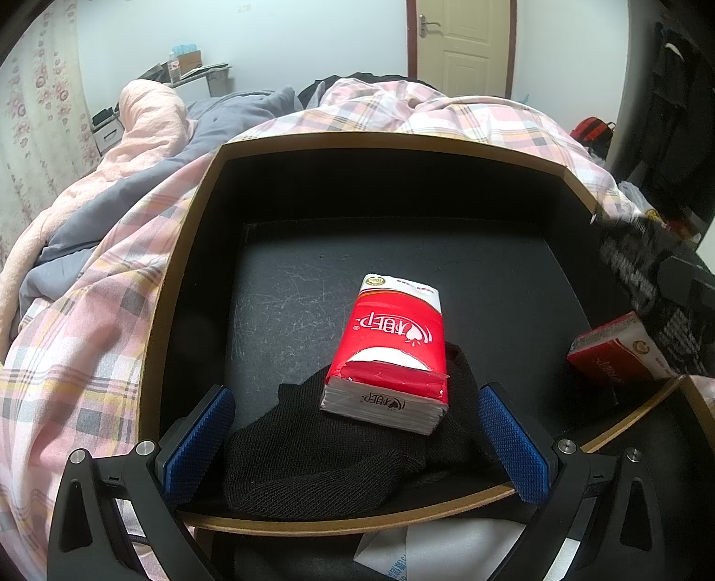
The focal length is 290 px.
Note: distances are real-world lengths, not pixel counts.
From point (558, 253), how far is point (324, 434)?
27.3cm

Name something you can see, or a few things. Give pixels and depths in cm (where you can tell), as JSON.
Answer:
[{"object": "pink plaid quilt", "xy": [74, 350]}, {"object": "black sock", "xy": [315, 461], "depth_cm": 9.8}]

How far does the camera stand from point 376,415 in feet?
0.362

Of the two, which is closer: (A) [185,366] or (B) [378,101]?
(A) [185,366]

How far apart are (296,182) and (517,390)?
22.3cm

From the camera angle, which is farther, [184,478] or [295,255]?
[295,255]

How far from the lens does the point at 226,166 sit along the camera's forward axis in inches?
7.14

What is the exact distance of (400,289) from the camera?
16.1 centimetres

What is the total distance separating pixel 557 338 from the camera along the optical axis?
0.189m

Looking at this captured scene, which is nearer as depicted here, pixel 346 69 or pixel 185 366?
pixel 185 366

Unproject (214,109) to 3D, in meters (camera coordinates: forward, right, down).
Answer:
(0.469, -0.307, -0.395)

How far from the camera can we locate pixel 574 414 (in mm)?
153

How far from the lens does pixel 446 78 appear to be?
159.9 centimetres

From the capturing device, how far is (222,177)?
17.7 centimetres

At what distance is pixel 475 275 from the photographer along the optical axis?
0.714ft

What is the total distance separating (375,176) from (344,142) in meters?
0.039

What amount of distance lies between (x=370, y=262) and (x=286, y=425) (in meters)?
0.141

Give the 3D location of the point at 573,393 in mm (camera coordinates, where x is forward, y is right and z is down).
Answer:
(163, 166, 77)
